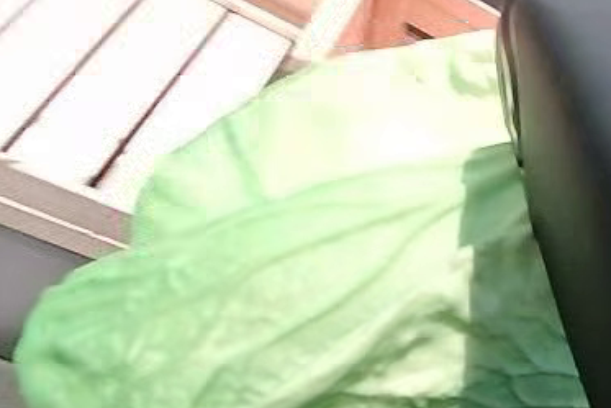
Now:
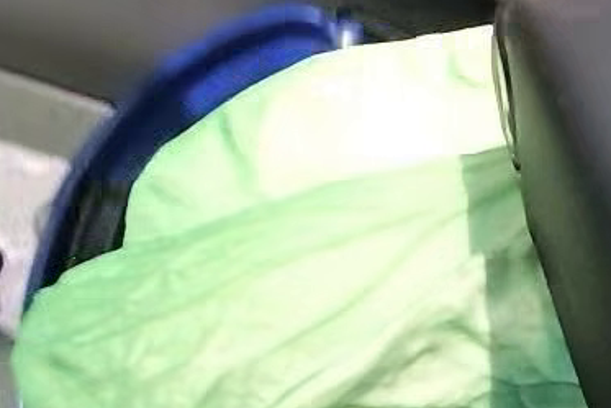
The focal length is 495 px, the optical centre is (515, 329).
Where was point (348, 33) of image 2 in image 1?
hidden
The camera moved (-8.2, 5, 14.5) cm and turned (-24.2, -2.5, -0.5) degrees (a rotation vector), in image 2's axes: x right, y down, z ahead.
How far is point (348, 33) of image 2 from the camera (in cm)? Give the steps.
Same point in image 1: hidden, so can't triangulate
Depth ≈ 29.0 cm
